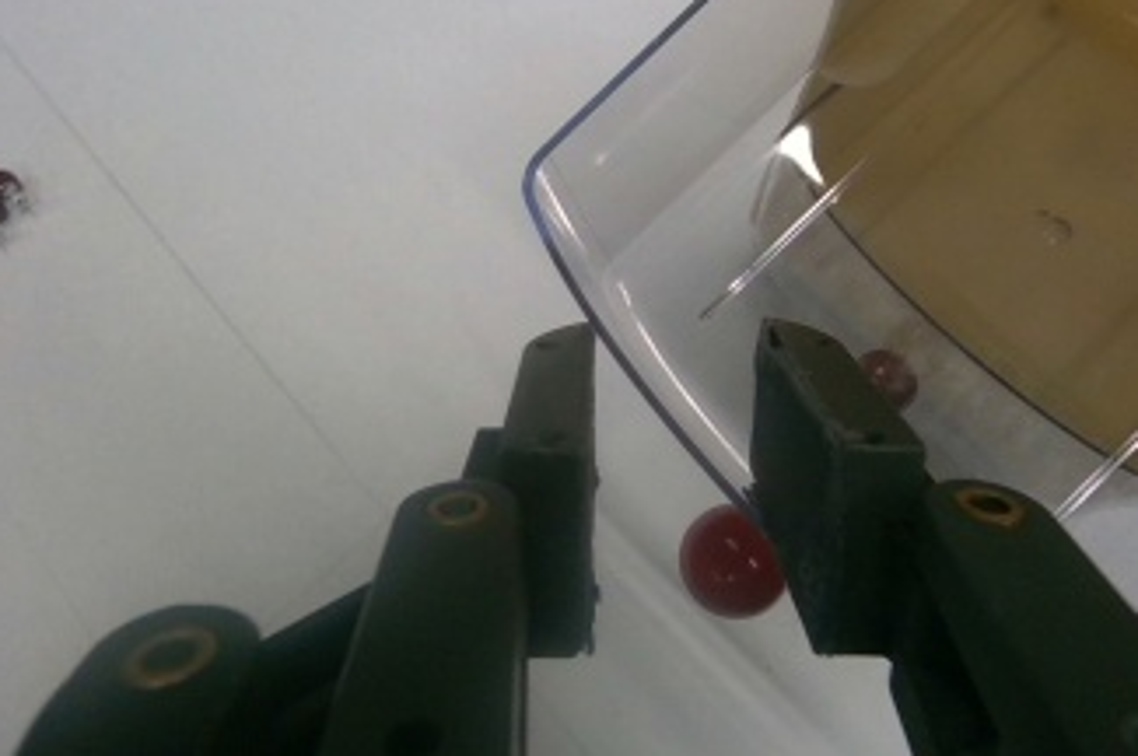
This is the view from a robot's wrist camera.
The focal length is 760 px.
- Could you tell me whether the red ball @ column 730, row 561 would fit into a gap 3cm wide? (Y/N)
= Y
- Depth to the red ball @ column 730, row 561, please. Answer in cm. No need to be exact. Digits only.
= 9
